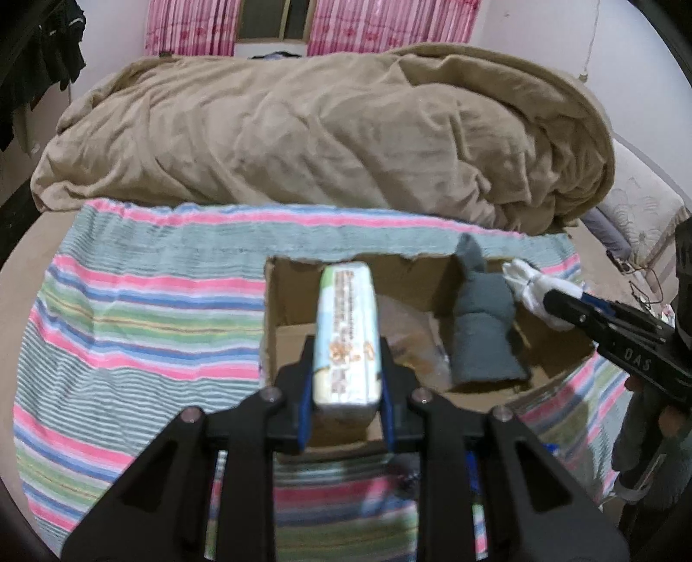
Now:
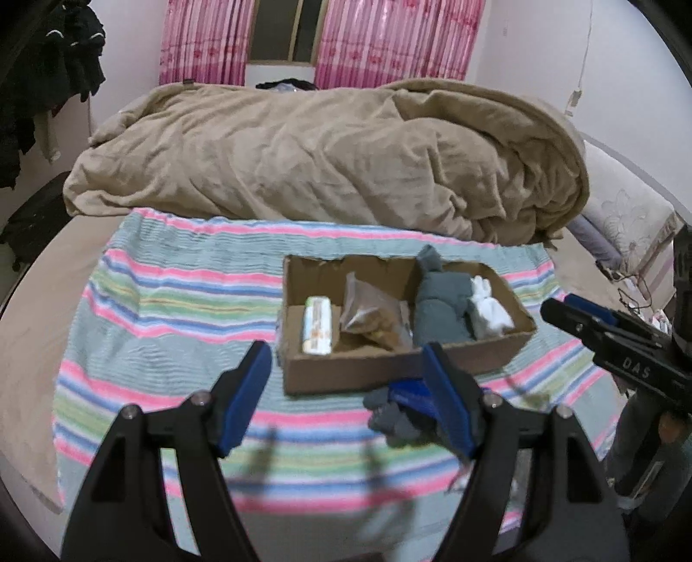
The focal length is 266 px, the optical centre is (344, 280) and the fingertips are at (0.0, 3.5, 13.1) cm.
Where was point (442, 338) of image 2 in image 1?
[491, 369]
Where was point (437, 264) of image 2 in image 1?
[480, 262]
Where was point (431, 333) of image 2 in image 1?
[478, 363]
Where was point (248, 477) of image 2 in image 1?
out of view
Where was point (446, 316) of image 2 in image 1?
[495, 336]
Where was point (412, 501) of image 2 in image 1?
out of view
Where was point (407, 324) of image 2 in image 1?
[440, 346]
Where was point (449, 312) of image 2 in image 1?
[498, 330]
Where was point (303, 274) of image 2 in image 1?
[294, 282]
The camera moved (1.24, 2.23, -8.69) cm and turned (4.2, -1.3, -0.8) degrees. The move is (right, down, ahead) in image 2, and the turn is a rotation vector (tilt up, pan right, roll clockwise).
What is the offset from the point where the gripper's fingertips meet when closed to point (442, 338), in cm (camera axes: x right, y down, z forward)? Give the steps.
In image 1: (491, 369)
Lens distortion: too large to triangulate
Depth by eye ≈ 24.4 cm
Right of the camera ≈ 9.6 cm
Down from the camera ≈ 5.8 cm
Offset = (right, down, depth) − fingertips = (9.6, 5.8, 24.4) − (0.0, 3.5, 13.1) = (9.6, 2.3, 11.3) cm
Between the fingers? no
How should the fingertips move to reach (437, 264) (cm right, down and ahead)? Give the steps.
In image 1: (480, 262)
Lens distortion: too large to triangulate
Depth by eye ≈ 29.0 cm
Right of the camera ≈ 10.6 cm
Down from the camera ≈ -1.8 cm
Offset = (right, down, depth) − fingertips = (10.6, -1.8, 29.0) − (0.0, 3.5, 13.1) = (10.6, -5.3, 15.9) cm
Between the fingers? no
